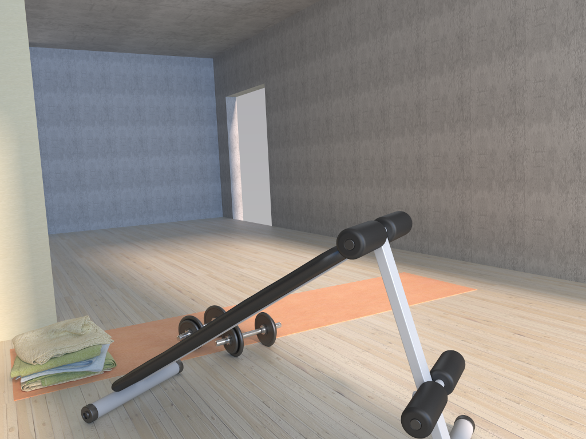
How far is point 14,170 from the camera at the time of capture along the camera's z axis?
2812mm

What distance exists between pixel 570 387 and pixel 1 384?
239 cm

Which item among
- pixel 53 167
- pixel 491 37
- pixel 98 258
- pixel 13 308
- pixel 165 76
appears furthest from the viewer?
pixel 165 76

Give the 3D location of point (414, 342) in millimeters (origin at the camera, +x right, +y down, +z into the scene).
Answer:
(347, 353, 1453)

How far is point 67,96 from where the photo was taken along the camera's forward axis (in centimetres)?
769

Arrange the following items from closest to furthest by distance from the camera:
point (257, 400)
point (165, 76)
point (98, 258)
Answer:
point (257, 400)
point (98, 258)
point (165, 76)

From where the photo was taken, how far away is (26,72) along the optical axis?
281 cm

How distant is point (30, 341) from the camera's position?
232 cm

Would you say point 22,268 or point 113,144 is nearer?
point 22,268

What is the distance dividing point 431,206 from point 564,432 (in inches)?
124

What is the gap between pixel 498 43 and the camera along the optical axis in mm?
3895

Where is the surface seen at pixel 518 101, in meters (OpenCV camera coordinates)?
(1.68, -0.88, 3.80)

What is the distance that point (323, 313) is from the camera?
3075mm

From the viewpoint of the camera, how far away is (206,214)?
352 inches

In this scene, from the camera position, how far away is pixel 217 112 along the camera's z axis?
8866 mm

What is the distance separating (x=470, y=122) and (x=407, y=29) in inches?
46.0

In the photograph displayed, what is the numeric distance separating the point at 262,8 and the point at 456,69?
283 cm

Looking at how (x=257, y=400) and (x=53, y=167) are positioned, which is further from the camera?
(x=53, y=167)

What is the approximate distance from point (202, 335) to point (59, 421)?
0.74 m

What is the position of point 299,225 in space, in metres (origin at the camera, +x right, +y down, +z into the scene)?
(0.09, 0.08, 6.77)

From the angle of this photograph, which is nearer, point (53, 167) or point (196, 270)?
point (196, 270)

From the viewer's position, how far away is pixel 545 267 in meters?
3.74

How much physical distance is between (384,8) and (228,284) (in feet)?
10.1
